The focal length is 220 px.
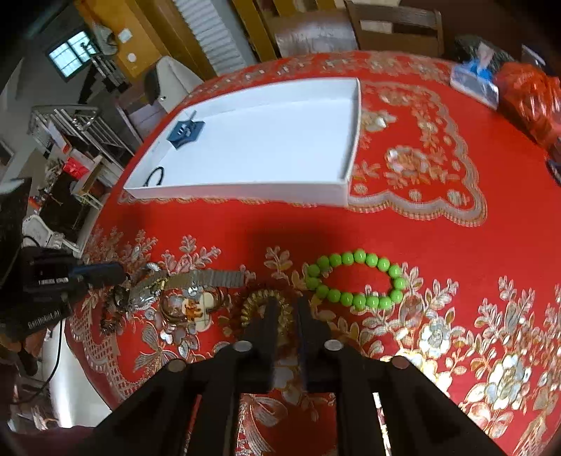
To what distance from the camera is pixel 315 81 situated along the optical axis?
0.243 meters

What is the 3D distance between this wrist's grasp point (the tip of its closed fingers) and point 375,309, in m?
0.065

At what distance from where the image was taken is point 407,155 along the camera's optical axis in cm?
18.4

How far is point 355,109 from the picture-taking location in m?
0.235

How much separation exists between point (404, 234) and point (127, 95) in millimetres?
1234

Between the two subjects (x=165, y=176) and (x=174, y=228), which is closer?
(x=174, y=228)

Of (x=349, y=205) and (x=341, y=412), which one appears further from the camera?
(x=349, y=205)

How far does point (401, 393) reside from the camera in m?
0.049

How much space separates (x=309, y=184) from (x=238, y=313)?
4.58 inches

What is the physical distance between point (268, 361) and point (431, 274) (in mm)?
135

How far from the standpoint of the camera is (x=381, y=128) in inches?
8.25

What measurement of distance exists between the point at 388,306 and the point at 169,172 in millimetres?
338

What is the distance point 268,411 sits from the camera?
0.127 meters

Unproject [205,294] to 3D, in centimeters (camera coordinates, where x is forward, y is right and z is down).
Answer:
(17.7, -6.7, 4.0)

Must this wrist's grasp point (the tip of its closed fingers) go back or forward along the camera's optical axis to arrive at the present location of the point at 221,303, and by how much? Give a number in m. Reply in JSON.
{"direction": "forward", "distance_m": 0.046}

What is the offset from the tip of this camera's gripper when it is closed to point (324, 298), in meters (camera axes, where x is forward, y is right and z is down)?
(0.023, 0.029, 0.000)

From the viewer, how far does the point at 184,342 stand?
0.555ft

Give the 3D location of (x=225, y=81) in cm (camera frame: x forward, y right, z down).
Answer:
(45.3, -16.0, -46.7)

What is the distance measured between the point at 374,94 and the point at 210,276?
33.6 cm

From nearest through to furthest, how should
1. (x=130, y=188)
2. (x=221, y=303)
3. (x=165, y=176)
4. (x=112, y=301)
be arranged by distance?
(x=221, y=303), (x=112, y=301), (x=130, y=188), (x=165, y=176)

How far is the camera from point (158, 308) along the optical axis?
193 mm

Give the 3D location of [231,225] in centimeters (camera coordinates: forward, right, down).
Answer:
(20.7, -5.0, -2.3)

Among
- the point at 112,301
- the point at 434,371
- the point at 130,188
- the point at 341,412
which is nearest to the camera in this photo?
the point at 341,412

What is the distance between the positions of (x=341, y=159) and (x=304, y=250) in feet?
0.349

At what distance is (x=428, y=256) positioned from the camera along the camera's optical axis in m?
0.141

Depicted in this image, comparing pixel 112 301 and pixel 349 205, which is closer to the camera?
pixel 349 205

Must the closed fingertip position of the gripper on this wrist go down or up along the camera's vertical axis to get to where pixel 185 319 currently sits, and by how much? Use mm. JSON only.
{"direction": "down", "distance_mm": 28}
